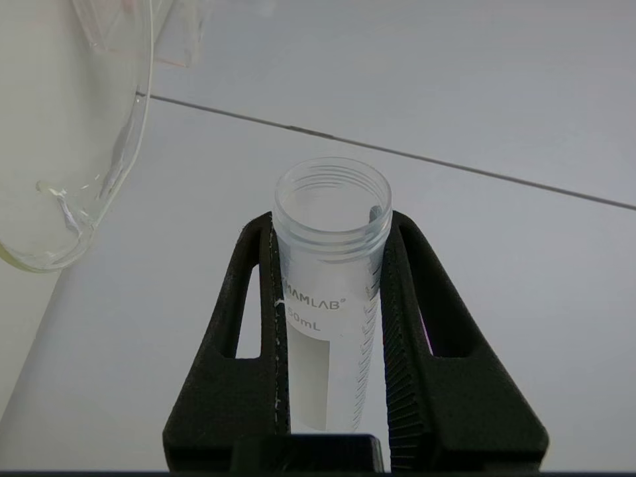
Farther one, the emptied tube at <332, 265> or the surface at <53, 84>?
The farther one is the surface at <53, 84>.
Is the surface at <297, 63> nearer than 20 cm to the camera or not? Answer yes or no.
No
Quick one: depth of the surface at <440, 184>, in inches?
Maybe 16.8 in.
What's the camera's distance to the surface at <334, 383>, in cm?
It's roughly 18.9 cm from the lens.
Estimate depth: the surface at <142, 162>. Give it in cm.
The surface at <142, 162> sits about 38.2 cm away.
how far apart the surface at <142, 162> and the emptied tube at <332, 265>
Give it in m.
Straight line: 0.296 m.
